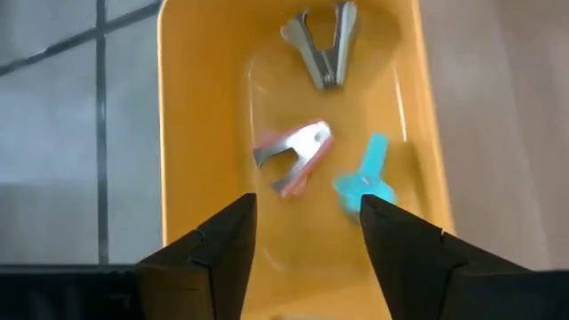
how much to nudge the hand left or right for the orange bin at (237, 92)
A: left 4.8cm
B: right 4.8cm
A
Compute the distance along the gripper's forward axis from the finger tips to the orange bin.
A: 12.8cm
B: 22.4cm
A
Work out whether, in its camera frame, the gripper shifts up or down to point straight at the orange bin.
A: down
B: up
B
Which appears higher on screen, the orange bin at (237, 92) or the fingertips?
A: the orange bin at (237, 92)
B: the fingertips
A
